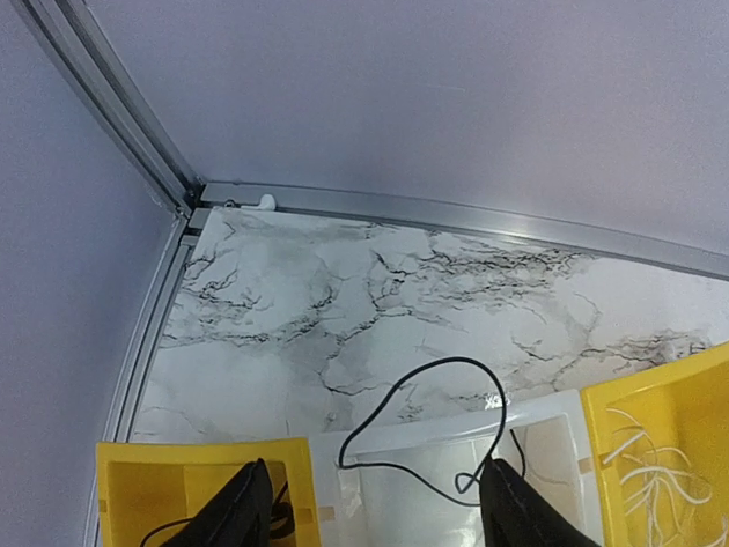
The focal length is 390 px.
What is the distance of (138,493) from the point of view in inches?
6.57

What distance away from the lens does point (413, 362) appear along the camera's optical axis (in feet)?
0.796

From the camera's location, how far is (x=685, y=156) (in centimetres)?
18.4

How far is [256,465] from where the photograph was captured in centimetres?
8.7

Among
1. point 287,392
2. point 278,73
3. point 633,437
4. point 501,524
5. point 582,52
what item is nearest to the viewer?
point 501,524

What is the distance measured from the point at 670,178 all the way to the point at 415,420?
0.775 feet

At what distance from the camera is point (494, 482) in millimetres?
80

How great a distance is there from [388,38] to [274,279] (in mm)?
180

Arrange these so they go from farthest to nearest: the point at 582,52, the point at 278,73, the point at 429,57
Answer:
the point at 278,73, the point at 429,57, the point at 582,52

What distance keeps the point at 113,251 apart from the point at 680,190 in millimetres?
452

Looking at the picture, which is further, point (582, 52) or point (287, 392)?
point (287, 392)

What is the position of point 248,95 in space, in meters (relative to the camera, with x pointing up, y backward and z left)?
(0.122, -0.241, 0.080)

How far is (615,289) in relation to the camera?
0.245 m

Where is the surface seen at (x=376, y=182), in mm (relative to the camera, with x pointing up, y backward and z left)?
(72, -301, -9)

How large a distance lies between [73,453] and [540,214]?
43.8cm

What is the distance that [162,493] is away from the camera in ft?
0.618

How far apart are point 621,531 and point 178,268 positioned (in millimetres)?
358

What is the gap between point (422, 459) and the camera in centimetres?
21.3

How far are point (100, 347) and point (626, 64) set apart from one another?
0.427m

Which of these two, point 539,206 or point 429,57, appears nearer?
point 429,57

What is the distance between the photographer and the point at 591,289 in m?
0.247

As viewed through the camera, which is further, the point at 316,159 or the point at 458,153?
the point at 316,159

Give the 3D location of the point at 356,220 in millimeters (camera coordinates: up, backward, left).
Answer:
(40, -294, 6)
